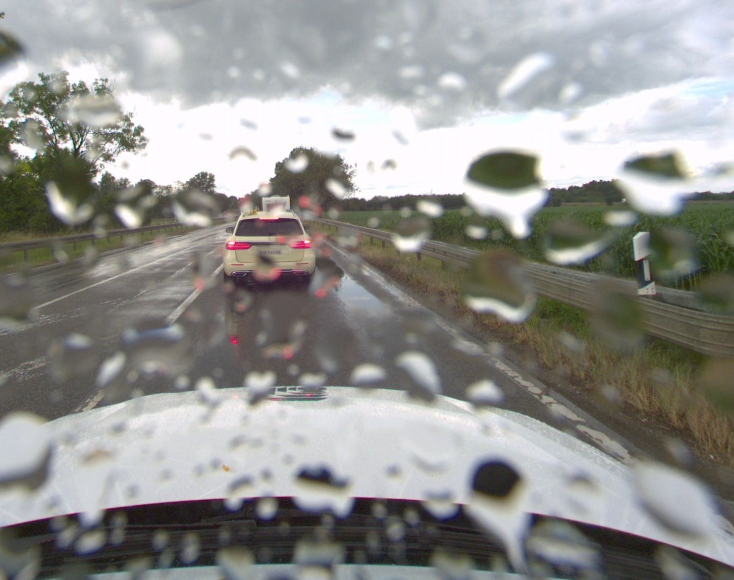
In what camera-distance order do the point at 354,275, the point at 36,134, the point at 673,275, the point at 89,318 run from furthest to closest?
the point at 36,134 → the point at 673,275 → the point at 354,275 → the point at 89,318

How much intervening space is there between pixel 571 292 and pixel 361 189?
65.0 meters

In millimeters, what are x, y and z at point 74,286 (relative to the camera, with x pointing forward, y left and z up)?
(9308, 6162, 2)

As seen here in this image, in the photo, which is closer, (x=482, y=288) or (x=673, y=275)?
(x=482, y=288)

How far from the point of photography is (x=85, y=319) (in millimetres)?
6382

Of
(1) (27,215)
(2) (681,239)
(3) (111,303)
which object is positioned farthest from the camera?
(1) (27,215)

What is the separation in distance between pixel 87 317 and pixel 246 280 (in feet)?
9.22

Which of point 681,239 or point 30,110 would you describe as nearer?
point 681,239

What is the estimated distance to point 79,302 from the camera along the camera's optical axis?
7.67 m

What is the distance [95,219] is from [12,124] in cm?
3065

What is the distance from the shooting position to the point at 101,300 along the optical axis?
7.73 metres

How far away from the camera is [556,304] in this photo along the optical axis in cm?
689

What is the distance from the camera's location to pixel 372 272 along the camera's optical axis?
37.1 feet

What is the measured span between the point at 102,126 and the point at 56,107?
2937 millimetres

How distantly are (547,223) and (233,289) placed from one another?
17.3 m

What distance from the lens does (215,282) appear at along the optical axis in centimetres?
985

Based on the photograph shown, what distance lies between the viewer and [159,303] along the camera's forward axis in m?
7.46

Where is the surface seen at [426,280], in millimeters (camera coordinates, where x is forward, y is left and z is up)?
(9316, -1018, 217)

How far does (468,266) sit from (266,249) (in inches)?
140

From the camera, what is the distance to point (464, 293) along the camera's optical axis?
7681 mm

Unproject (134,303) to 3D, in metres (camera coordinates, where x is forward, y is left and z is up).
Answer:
(7.35, 3.76, -0.26)

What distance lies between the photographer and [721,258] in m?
13.2

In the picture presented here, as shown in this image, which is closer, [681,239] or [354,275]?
[354,275]
